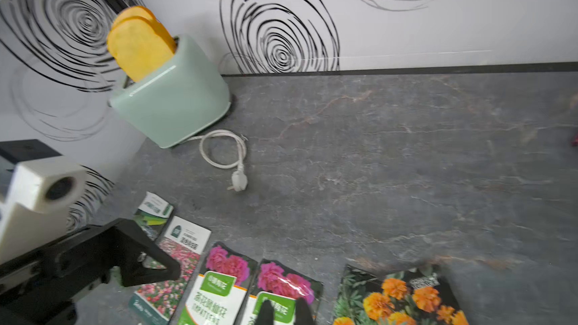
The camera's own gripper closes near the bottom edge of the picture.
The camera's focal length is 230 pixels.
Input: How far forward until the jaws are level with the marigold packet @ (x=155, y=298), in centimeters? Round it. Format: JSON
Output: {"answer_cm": 21}
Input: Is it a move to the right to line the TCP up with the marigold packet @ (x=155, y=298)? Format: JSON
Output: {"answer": false}
